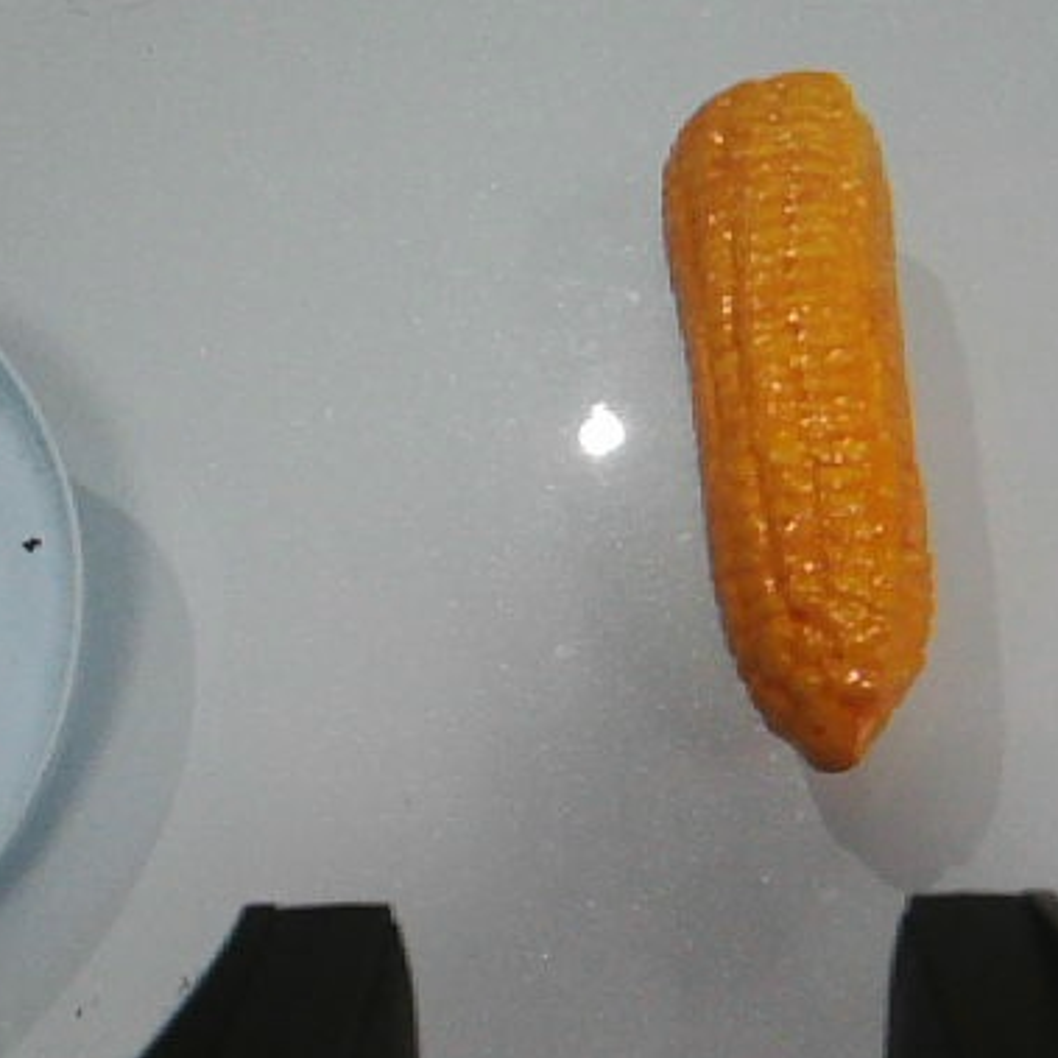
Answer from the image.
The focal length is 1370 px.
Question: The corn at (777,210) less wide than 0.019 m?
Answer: no

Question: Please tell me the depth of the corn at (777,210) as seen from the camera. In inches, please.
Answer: 9.9 in

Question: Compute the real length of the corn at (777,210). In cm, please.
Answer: 13.1 cm

